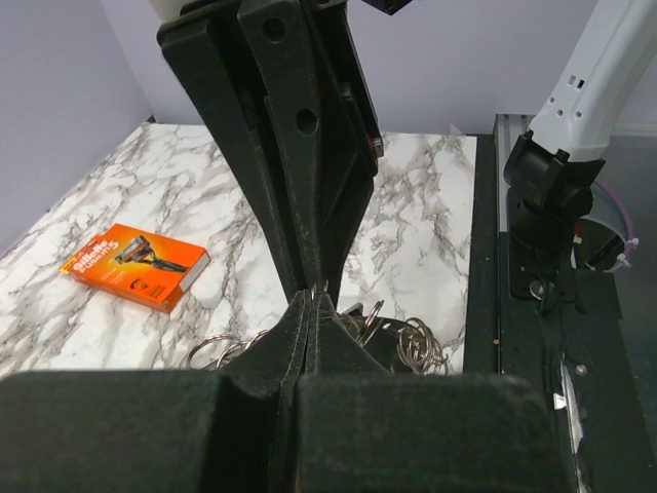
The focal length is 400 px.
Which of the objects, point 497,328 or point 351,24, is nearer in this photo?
point 497,328

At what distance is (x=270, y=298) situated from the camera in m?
0.51

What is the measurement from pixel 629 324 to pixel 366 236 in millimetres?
321

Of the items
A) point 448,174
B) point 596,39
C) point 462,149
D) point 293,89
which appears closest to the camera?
point 293,89

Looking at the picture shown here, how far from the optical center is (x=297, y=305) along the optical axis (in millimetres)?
128

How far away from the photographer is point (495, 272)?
1.658 ft

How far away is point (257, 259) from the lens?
0.56m

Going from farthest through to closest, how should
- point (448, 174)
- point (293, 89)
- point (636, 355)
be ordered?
point (448, 174) > point (636, 355) > point (293, 89)

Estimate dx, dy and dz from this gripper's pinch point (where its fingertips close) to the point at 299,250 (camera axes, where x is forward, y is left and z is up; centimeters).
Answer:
(1.6, 0.7, 1.9)

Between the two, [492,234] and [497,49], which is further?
[497,49]

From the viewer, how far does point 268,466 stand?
0.06 m

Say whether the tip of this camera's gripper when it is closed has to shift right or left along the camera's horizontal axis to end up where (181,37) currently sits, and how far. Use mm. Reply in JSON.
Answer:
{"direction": "left", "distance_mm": 48}

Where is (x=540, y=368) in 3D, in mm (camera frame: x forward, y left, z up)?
(412, -216, -121)

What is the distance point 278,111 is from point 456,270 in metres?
0.41

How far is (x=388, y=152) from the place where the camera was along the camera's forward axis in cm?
70.1

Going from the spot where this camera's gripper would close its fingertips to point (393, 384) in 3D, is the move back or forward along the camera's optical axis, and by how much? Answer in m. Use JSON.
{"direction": "back", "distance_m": 0.116}

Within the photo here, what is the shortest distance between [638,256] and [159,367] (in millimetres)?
589

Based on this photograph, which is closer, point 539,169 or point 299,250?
point 299,250

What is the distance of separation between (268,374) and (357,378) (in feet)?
0.16

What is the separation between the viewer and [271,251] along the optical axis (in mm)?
168

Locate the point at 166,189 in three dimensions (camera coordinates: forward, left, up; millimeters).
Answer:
(702, 288, 108)

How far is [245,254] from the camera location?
572 mm

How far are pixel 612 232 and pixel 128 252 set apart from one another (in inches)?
25.95

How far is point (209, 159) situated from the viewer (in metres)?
0.75

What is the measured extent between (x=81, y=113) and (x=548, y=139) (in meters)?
0.78

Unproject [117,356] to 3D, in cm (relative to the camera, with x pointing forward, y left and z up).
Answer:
(48.0, 25.7, -12.7)

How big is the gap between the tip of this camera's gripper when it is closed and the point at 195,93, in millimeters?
92
